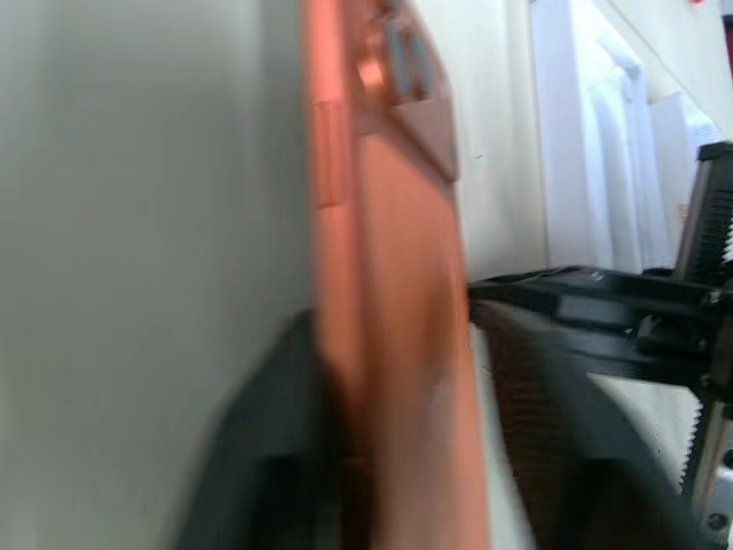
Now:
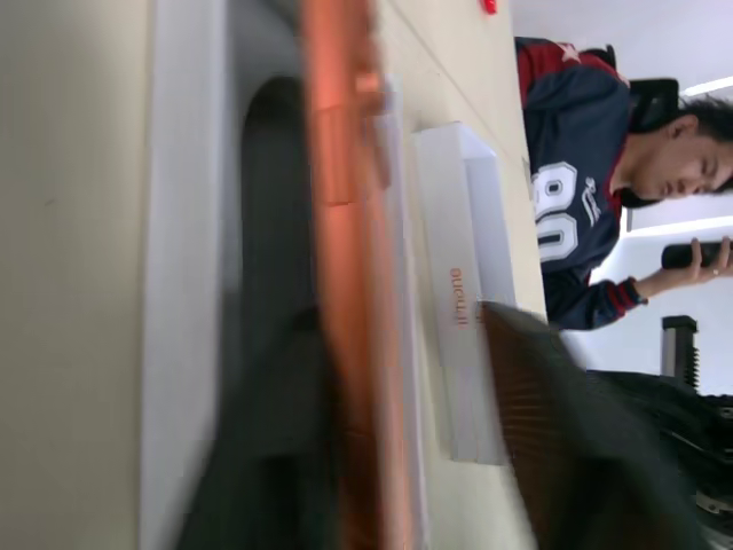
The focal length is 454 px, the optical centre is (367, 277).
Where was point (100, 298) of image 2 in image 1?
[523, 176]
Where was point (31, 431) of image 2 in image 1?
[513, 219]
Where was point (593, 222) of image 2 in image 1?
out of view
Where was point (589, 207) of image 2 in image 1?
out of view
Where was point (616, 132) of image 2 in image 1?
out of view
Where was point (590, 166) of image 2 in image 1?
out of view
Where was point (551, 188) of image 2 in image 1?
out of view
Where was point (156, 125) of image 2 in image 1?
[530, 104]
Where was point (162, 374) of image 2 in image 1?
[543, 215]
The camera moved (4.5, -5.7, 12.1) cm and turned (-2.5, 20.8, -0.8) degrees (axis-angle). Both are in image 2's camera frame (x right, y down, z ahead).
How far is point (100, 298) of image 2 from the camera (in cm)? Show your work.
Same point in image 1: (523, 176)
Lens distortion: small
Without the rotation = (523, 176) rotated by (2.5, -20.8, 0.8) degrees = (355, 162)
Parallax in x = 355 - 100 = 255 px
Pixels from centre = 355 - 367 = -12 px
Depth = (focal length × move right - pixels from centre × move ahead) / parallax = (454 × 4.5 - (-12) × 12.1) / 255 = (2043 - (-145.2)) / 255 = 2188.2 / 255 = 8.6 cm
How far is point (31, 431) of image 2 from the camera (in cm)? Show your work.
Same point in image 1: (513, 219)
Lens distortion: small
Without the rotation = (513, 219) rotated by (2.5, -20.8, 0.8) degrees = (345, 203)
Parallax in x = 345 - 31 = 314 px
Pixels from centre = 345 - 367 = -22 px
Depth = (focal length × move right - pixels from centre × move ahead) / parallax = (454 × 4.5 - (-22) × 12.1) / 314 = (2043 - (-266.2)) / 314 = 2309.2 / 314 = 7.4 cm
